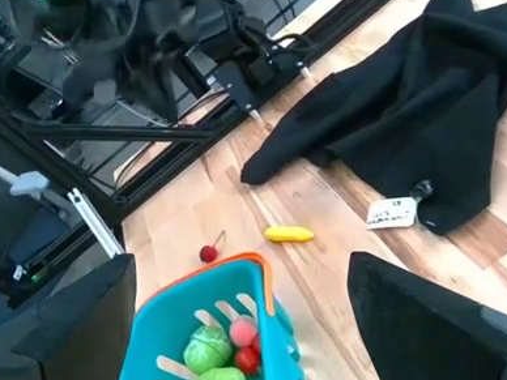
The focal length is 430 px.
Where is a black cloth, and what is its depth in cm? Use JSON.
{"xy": [400, 114], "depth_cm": 47.0}
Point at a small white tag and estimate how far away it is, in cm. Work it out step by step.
Pixel: (391, 214)
Edges: (369, 215), (416, 211)
Size in pixels = √((416 − 369)² + (215 − 211)²) = 47 px
Real size ≈ 4.7 cm
Depth = focal length × real size ÷ size in pixels = 430 × 4.7 ÷ 47 = 43.0 cm
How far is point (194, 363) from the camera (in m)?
0.43
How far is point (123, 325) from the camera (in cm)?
9.4
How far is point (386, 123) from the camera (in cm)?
47.3
